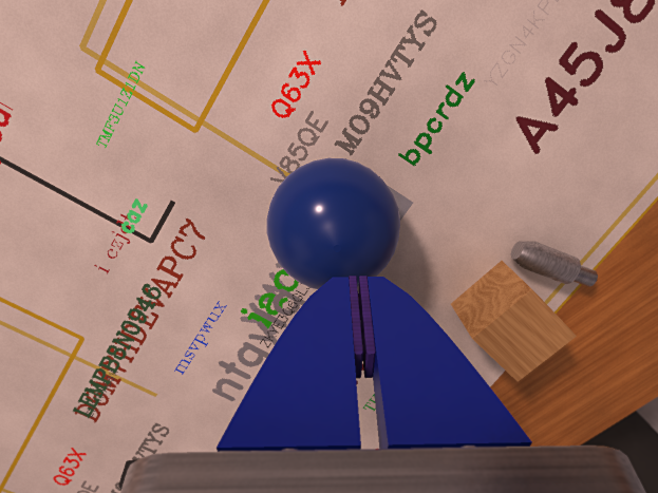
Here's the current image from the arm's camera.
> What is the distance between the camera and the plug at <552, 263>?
Around 22cm.
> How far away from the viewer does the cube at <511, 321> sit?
Around 21cm.
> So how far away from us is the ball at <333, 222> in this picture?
Around 17cm.
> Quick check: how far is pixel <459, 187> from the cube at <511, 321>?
Around 7cm.
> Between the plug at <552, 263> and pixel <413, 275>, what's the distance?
Around 7cm.
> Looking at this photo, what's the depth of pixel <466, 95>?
Around 21cm.
